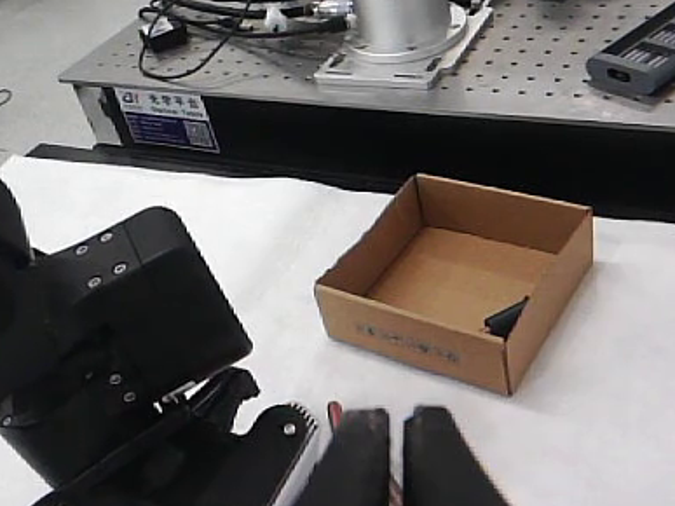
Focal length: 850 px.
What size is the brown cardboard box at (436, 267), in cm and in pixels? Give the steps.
True size ≈ 15.8 cm
Opposite edges: (357, 242), (565, 308)
Apparent size = √((565 - 357)² + (308 - 242)²) = 218 px
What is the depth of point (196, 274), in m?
0.324
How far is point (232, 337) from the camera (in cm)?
34.0
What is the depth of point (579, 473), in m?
0.497
